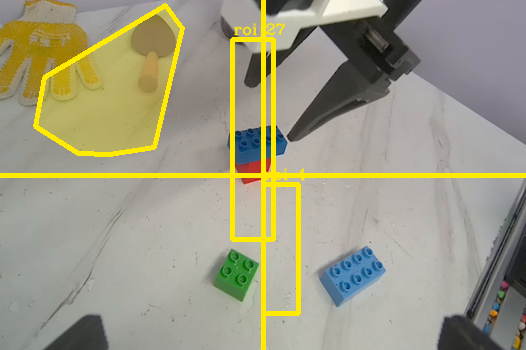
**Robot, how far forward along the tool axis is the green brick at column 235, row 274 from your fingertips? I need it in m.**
0.174

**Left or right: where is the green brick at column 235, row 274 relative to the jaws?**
left

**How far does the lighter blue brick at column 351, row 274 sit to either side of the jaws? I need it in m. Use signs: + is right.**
0.076

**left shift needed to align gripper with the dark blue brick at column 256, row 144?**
yes

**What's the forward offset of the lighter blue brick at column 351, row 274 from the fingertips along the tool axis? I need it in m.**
0.195

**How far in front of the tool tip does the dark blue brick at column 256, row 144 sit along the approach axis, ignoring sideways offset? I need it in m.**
0.286

